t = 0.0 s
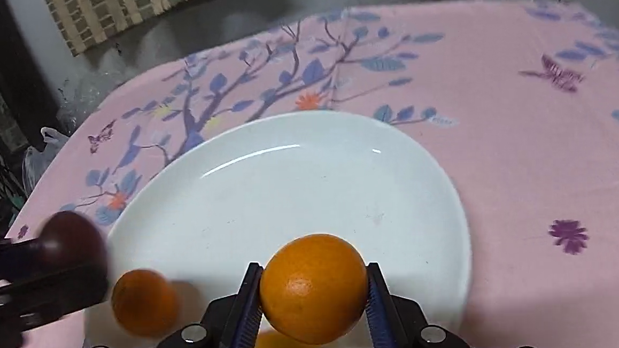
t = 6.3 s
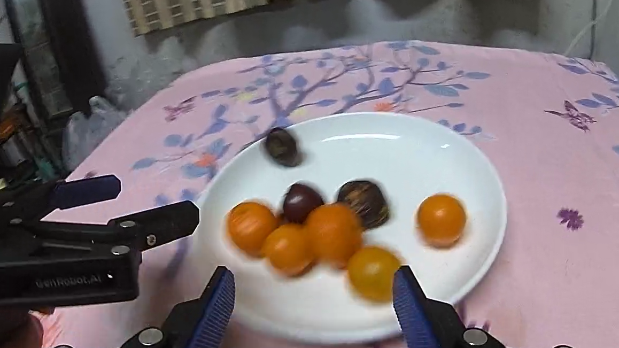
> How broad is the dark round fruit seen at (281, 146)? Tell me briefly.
Probably around 33 mm.
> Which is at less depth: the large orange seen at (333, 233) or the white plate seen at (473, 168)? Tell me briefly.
Going with the large orange.
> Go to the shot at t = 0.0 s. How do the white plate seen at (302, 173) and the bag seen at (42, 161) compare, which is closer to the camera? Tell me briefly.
the white plate
